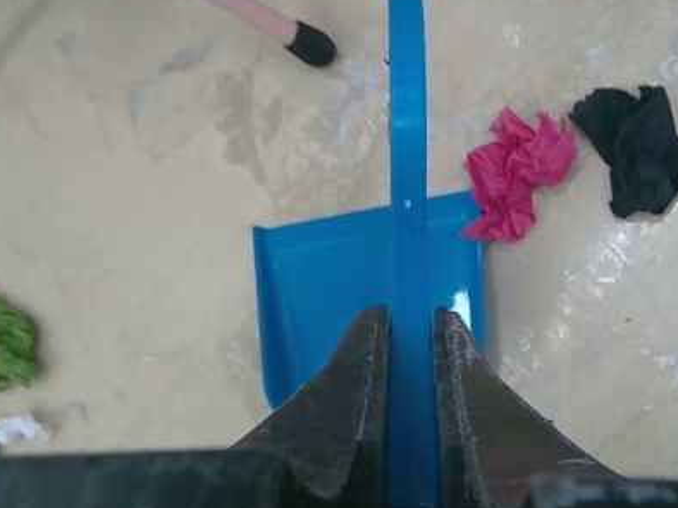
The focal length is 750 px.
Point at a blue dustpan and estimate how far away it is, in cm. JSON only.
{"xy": [408, 257], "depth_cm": 14.0}
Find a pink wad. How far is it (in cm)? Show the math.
Pixel: (525, 162)
Endpoints: (468, 238), (550, 115)
Size in the image = √((550 − 468)² + (238 − 115)²) = 148 px
Physical size ≈ 7.1 cm
Distance from the camera = focal length × physical size / size in the image = 750 × 7.1 / 148 = 36.0 cm
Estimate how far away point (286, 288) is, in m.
0.40
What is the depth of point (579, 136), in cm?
37.3
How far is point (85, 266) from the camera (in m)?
0.45
